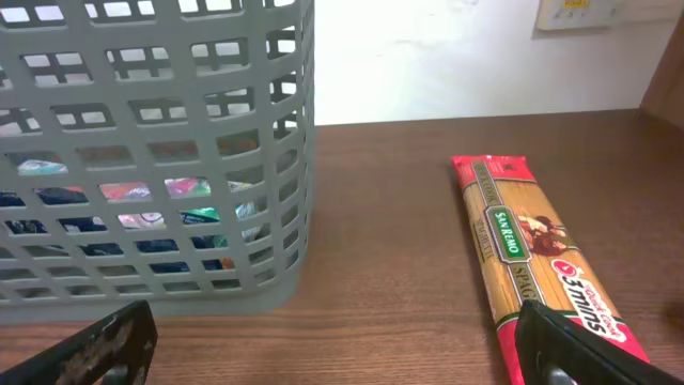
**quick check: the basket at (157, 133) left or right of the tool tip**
left

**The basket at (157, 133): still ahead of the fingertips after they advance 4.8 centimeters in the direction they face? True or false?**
true

